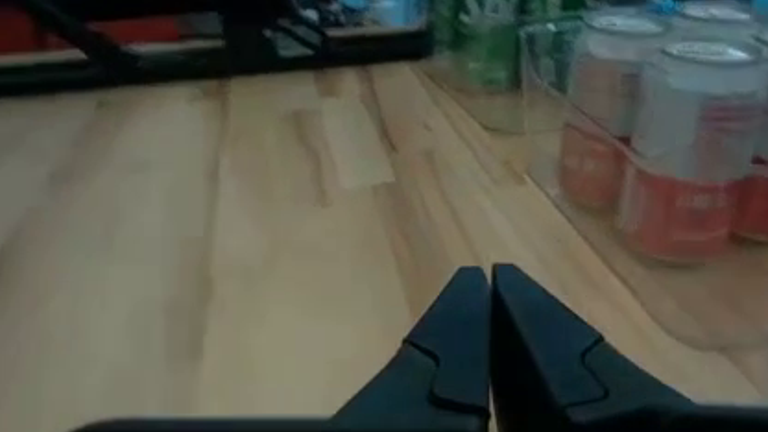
<question>To set a sponge in the opposite half of the image from the red can located at (674, 218), should the robot put it in the left or right half?
(a) right
(b) left</question>
<answer>b</answer>
<question>If someone said the green can located at (490, 10) is to the right of the white can located at (708, 80) in this photo, would they be right?
(a) yes
(b) no</question>
<answer>b</answer>
<question>Should the camera swing left or right to bring the red can located at (674, 218) toward the centre of the view?
(a) left
(b) right</question>
<answer>b</answer>
<question>Which way does the white can located at (708, 80) slide in the picture if it's pulled away from the green can located at (490, 10), left or right?
(a) right
(b) left</question>
<answer>a</answer>
<question>If a ripple spread out evenly in all directions from the camera, which object would it pass second, the green can located at (490, 10) or the white can located at (708, 80)?
(a) the white can
(b) the green can</question>
<answer>b</answer>
